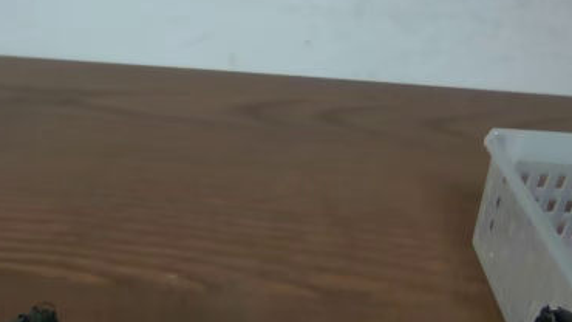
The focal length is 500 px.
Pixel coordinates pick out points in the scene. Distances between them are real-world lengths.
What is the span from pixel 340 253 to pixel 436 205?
0.104 meters

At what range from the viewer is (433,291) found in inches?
13.01

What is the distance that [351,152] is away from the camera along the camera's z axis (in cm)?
47.0

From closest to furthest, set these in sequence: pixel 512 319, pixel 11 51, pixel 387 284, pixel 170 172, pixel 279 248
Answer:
pixel 512 319, pixel 387 284, pixel 279 248, pixel 170 172, pixel 11 51

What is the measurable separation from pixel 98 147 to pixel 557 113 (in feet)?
1.612

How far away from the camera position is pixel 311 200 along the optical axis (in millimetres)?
404

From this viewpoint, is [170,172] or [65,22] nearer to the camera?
[170,172]

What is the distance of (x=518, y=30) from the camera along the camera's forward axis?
0.562 metres

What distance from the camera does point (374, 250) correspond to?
0.360 metres

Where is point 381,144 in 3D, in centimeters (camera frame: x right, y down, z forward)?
(9.2, -1.6, 48.4)

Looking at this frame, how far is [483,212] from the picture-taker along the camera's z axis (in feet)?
1.149

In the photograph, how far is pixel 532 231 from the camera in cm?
27.2

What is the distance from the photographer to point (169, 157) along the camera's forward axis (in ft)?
1.456

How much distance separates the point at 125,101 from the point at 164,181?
15.4 cm

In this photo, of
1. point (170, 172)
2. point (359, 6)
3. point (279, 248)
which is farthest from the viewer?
point (359, 6)

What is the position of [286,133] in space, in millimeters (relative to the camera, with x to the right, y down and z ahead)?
(1, -26, 490)

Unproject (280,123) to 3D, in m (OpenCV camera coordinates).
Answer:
(-0.005, -0.038, 0.507)

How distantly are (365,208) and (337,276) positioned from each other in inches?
3.18

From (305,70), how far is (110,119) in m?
0.231

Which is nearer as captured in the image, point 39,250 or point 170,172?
point 39,250

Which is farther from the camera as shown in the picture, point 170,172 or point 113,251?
point 170,172

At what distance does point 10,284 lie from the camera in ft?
1.027

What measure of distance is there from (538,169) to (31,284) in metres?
0.340
